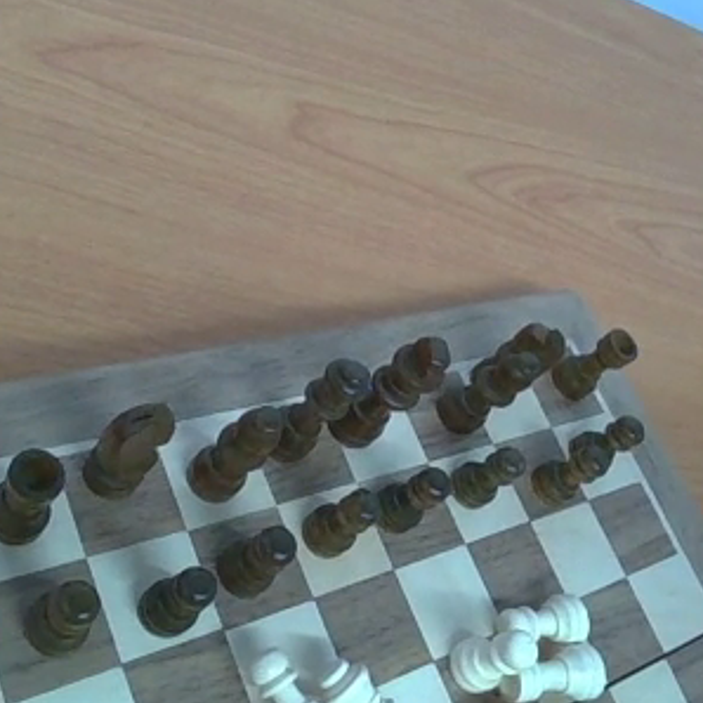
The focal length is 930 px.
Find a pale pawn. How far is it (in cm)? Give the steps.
Pixel: (482, 664)
Edge pixels: (451, 669), (537, 654)
Size in the image = sqrt((537 - 451)**2 + (669 - 654)**2) = 87 px
True size ~ 2.7 cm
Distance from the camera = focal length * true size / size in the image = 930 * 2.7 / 87 = 28.9 cm
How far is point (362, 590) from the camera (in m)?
0.279
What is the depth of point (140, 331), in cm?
31.6
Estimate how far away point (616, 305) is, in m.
0.433
